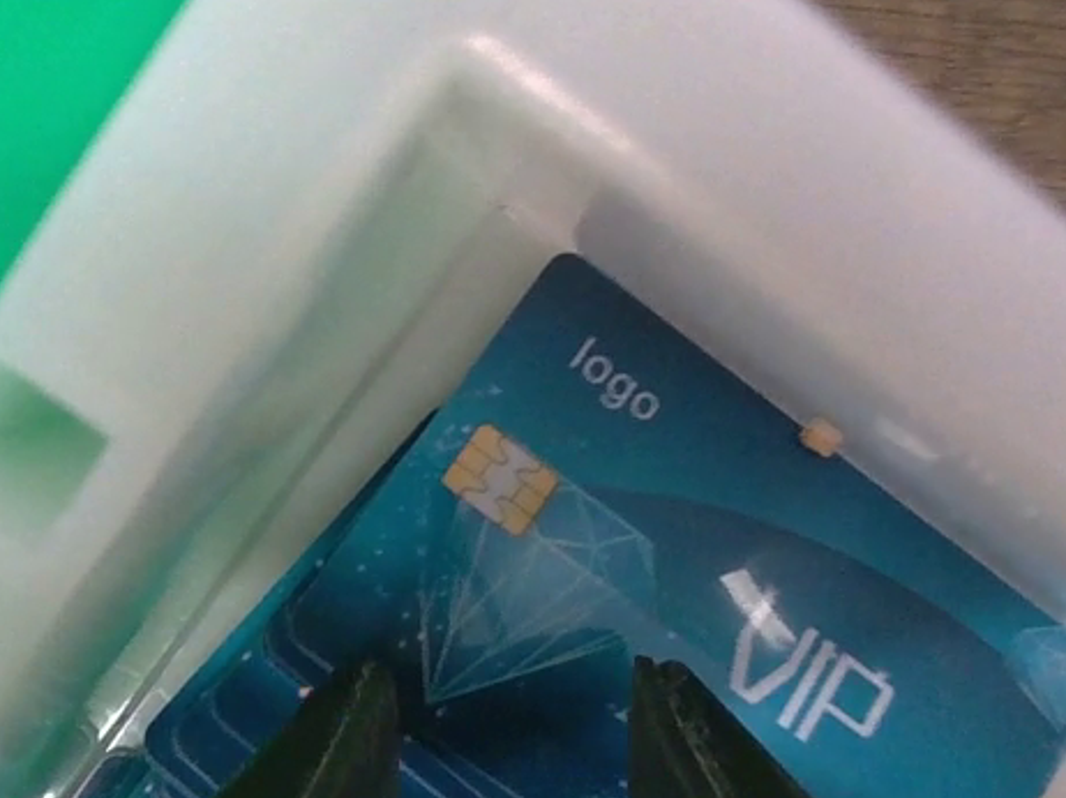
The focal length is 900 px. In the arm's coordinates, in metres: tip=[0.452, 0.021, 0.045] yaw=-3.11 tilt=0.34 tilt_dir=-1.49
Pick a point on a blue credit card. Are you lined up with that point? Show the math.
Blue credit card: at (603, 506)
Spot straight below the gripper: (513, 699)
Offset right in the picture ~ 0.010 m
Offset up in the picture ~ 0.021 m
Picture right, in the arm's axes = (cos(yaw), sin(yaw)) = (cos(-3.11), sin(-3.11)) = (-1.000, -0.032)
Picture up, in the arm's axes = (-sin(yaw), cos(yaw)) = (0.032, -1.000)
Move = offset right * picture right + offset up * picture up = 0.010 * (-1.000, -0.032) + 0.021 * (0.032, -1.000) = (-0.009, -0.021) m
New position = tip + move = (0.452, 0.021) + (-0.009, -0.021) = (0.443, 0.000) m
Length of the move = sqrt((-0.009)**2 + (-0.021)**2) = 0.023 m
Lined up (within 0.02 m)? 0.023 >= 0.02, so no
